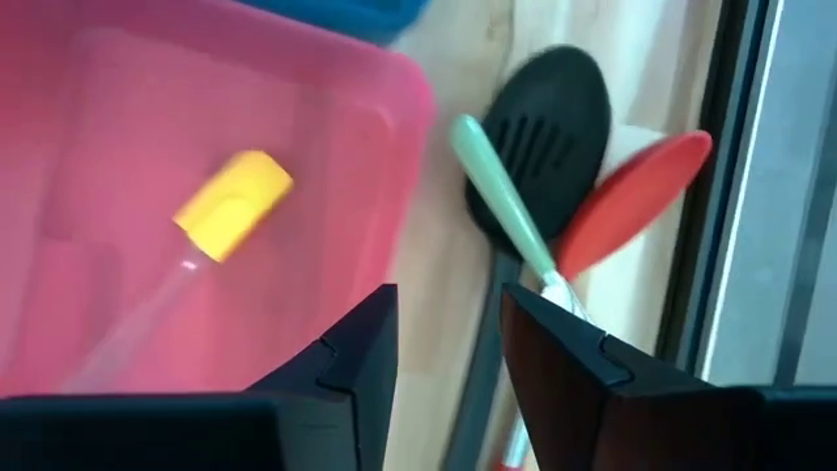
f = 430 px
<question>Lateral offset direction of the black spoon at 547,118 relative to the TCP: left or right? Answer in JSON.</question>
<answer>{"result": "right"}</answer>
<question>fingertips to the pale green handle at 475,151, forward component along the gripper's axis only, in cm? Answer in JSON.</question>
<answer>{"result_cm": 11.1}</answer>
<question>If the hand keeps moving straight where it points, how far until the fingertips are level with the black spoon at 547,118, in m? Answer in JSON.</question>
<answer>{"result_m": 0.131}</answer>
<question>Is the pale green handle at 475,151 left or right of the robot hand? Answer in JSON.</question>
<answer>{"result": "right"}</answer>
